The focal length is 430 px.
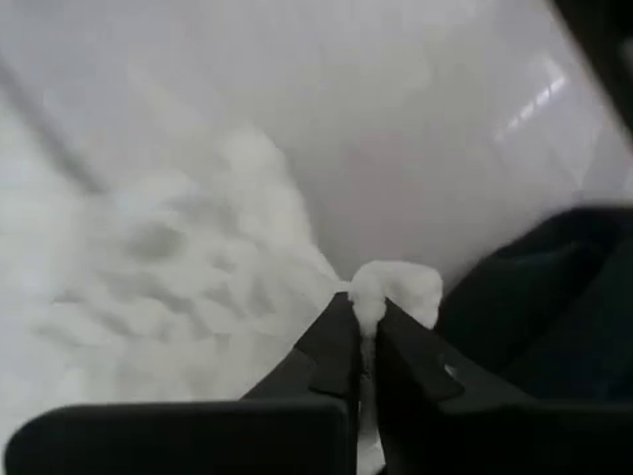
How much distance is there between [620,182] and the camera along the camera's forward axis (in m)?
0.204

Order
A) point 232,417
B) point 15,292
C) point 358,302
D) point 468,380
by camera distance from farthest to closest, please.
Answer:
point 15,292 > point 358,302 > point 468,380 > point 232,417

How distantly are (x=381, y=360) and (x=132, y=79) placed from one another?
0.461ft

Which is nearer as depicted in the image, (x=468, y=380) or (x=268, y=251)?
(x=468, y=380)

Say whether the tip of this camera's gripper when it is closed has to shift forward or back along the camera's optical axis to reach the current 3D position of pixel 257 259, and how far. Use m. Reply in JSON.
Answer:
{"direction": "forward", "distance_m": 0.052}

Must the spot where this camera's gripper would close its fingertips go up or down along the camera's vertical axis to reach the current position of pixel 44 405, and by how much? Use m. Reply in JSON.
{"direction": "down", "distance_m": 0.039}

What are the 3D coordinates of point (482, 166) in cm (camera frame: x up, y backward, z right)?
(3.2, -19.0, 7.4)

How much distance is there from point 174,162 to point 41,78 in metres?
0.055

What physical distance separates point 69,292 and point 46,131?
0.059m

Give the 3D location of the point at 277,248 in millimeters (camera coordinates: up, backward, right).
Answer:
(-4, -163, -15)

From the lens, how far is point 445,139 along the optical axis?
0.187 meters

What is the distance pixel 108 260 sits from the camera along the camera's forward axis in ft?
0.511

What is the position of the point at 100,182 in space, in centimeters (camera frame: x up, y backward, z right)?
(2.0, -15.7, -7.9)

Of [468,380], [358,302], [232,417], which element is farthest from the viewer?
[358,302]

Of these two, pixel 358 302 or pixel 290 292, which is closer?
pixel 358 302

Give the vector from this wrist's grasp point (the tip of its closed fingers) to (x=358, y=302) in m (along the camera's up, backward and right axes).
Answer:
(0.005, 0.010, -0.002)

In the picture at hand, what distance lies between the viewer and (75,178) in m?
0.155

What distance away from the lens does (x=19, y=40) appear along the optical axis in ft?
0.502

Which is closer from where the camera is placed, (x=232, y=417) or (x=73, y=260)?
(x=232, y=417)

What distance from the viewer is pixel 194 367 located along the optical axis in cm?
15.9

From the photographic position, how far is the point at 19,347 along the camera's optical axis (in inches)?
5.88

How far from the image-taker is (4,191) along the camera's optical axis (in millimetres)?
150

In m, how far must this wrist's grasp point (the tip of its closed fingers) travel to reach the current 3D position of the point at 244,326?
0.065

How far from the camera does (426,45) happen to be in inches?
7.35

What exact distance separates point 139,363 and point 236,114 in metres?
0.101

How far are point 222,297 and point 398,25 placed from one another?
13.7 cm

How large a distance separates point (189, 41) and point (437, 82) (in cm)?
10.5
